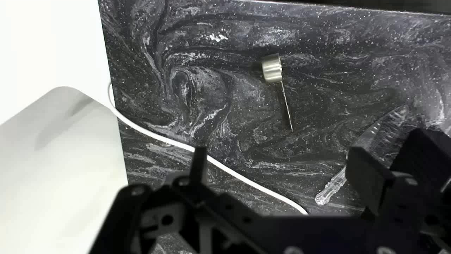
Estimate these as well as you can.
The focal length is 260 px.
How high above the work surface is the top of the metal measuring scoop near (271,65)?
3.7 cm

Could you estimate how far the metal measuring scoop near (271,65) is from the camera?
37.2 cm

